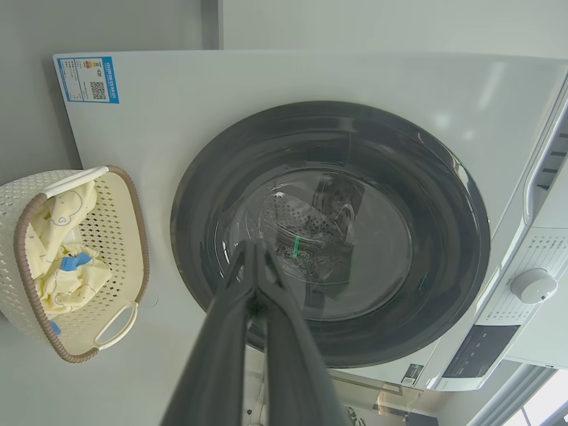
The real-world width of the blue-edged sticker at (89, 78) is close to 6.5 centimeters.
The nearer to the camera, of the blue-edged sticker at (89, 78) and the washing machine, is the washing machine.
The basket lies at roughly 34.6 centimeters from the camera.
